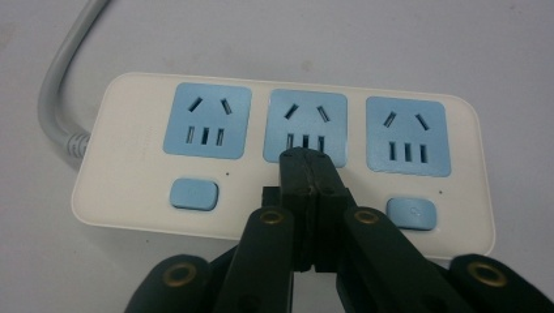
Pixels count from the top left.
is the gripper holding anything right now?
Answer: no, its fingers are closed together with nothing visibly held between them.
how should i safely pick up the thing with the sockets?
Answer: grip the outer casing, don't poke the sockets or pull the cord
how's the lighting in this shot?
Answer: a bit dim and soft, but clear enough
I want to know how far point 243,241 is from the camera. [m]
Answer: 0.063m
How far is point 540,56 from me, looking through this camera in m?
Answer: 0.166m
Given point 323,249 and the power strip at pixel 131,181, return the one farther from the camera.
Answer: The power strip at pixel 131,181
